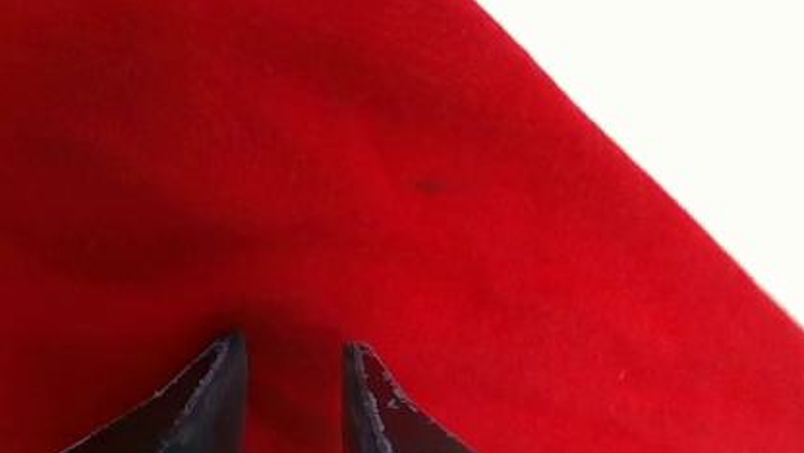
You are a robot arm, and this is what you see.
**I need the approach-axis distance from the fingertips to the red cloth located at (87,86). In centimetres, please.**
2.3

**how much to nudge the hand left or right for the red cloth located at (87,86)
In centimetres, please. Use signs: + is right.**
-3.4

